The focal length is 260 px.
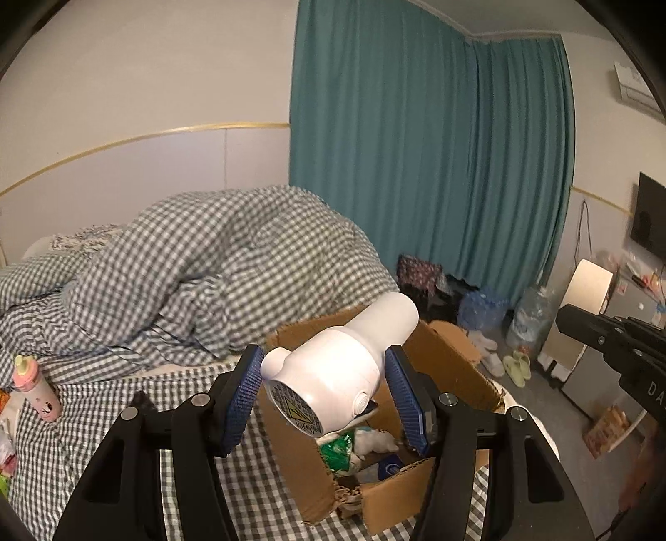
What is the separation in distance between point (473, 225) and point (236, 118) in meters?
2.031

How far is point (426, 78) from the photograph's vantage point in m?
1.290

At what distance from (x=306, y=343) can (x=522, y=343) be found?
6.028ft

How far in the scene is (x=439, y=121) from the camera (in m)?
1.499

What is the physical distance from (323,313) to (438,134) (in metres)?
1.776

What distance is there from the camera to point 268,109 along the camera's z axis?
105.7cm

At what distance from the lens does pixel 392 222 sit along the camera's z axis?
5.891ft

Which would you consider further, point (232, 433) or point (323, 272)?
point (323, 272)

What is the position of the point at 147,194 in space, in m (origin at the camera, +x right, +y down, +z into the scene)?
(-0.863, -0.449, 0.992)

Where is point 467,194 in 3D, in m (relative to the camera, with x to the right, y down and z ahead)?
(1.262, -0.791, 1.896)

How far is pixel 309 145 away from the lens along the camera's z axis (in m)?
1.279

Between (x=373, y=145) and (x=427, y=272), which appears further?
(x=427, y=272)

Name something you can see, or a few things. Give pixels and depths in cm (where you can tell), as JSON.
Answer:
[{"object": "open cardboard box", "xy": [450, 358], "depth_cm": 34.6}, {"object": "pink bottle", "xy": [36, 391]}, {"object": "rumpled checked duvet", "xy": [233, 258], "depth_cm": 51.7}, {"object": "white bottle", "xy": [333, 375], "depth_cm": 10.0}]

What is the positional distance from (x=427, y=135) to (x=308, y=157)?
952mm

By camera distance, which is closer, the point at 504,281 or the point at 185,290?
the point at 185,290

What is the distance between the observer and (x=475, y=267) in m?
2.041

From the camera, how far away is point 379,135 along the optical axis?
1419mm

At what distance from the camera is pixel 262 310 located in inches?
19.26
